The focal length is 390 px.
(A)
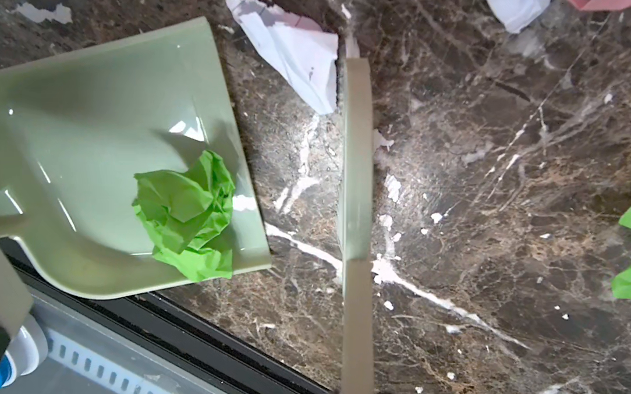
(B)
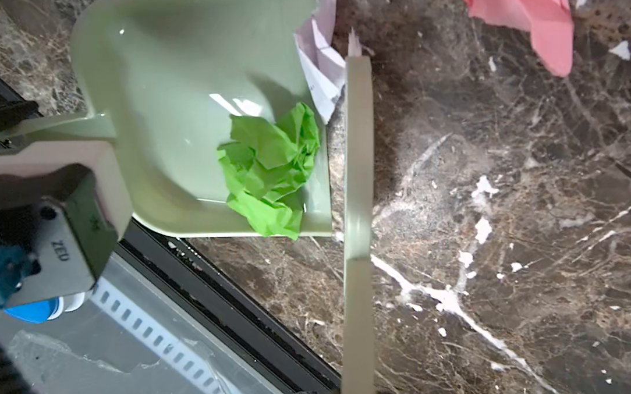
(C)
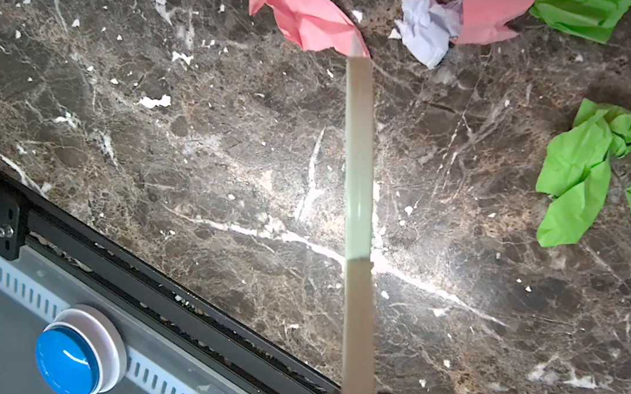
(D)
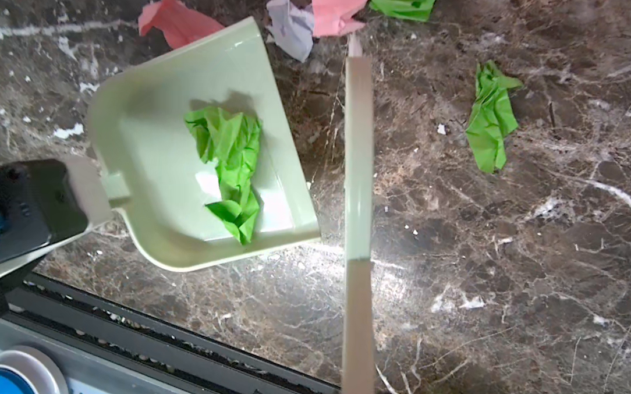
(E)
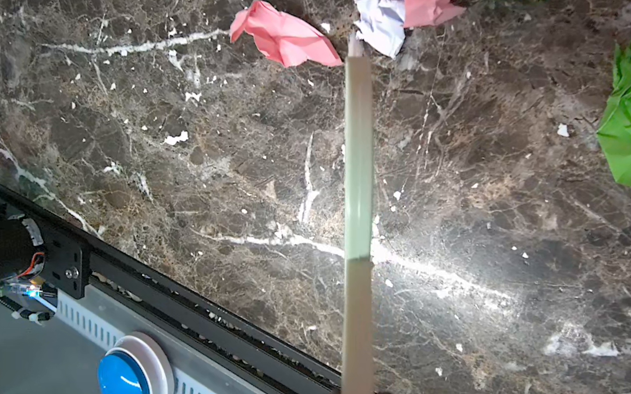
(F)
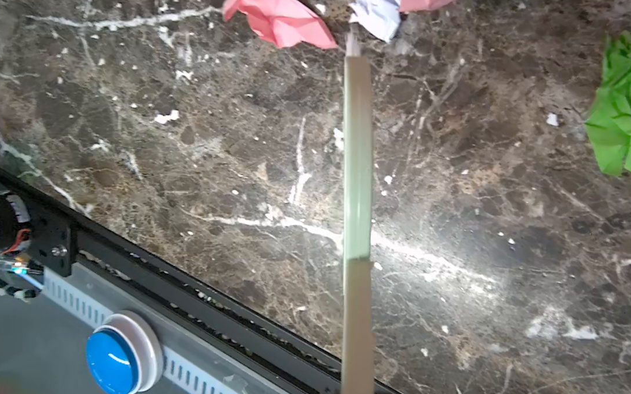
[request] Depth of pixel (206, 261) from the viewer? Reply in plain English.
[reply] I'd estimate 0.396 m.
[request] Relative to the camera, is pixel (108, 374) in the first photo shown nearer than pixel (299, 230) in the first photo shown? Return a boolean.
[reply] false
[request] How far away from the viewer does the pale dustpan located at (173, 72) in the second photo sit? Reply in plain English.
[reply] Its depth is about 0.215 m.
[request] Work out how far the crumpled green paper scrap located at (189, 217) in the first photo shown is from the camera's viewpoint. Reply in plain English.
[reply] Its depth is about 0.206 m.
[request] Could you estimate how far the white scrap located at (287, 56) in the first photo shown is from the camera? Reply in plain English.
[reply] Estimated at 0.179 m.
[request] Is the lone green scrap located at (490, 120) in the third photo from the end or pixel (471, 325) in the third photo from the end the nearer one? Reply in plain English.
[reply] The lone green scrap located at (490, 120) in the third photo from the end is closer.
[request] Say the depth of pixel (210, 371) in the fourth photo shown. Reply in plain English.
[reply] It's roughly 0.382 m from the lens.
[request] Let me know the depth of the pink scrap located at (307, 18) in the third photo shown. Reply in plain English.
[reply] 0.259 m.
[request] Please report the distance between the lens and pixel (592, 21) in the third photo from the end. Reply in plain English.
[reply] Maybe 0.253 m.
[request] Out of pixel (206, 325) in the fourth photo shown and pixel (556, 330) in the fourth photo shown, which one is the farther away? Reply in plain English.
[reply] I think pixel (206, 325) in the fourth photo shown.
